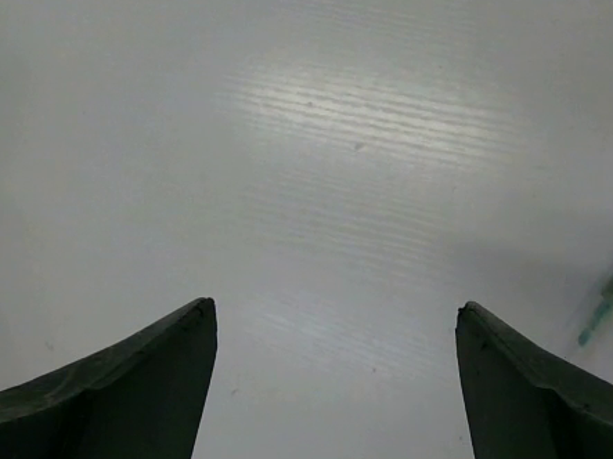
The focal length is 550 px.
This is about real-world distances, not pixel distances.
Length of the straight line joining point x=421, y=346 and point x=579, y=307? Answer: 0.084 m
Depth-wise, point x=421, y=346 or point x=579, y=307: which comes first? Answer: point x=579, y=307
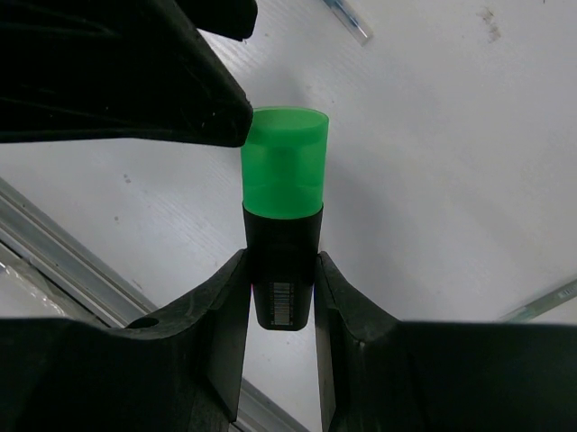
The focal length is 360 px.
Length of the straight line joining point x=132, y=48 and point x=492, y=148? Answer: 0.304 m
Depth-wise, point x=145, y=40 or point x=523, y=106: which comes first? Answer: point x=145, y=40
